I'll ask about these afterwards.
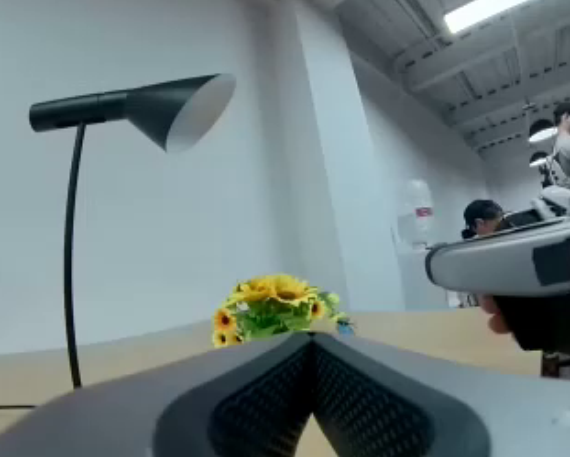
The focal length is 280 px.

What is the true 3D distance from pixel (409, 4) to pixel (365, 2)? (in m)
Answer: 0.60 meters
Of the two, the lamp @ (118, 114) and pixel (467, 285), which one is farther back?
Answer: the lamp @ (118, 114)
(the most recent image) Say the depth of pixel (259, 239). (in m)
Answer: 1.41 meters
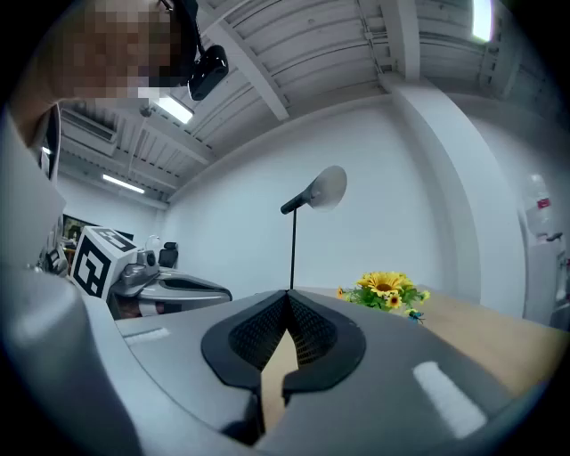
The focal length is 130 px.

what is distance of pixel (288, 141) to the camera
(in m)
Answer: 1.62 meters
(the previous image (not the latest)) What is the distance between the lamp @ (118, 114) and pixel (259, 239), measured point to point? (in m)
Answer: 1.08 meters
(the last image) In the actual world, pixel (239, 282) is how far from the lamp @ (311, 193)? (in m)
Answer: 1.43 meters
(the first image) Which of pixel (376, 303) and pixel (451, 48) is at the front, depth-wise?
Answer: pixel (376, 303)
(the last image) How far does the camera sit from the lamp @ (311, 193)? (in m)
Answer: 0.40 meters
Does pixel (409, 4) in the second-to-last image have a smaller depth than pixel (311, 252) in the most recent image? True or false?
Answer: false
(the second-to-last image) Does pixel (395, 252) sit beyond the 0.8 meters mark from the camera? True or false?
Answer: true
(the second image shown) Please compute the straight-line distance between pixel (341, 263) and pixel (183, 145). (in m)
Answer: 2.94 meters
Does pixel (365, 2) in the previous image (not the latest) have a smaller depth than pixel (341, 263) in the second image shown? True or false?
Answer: false
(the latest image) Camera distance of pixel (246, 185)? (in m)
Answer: 1.75 meters
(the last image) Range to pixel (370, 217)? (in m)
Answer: 1.01 meters
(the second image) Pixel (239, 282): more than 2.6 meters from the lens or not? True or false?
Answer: false
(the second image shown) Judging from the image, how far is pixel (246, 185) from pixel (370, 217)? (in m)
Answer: 1.52 meters
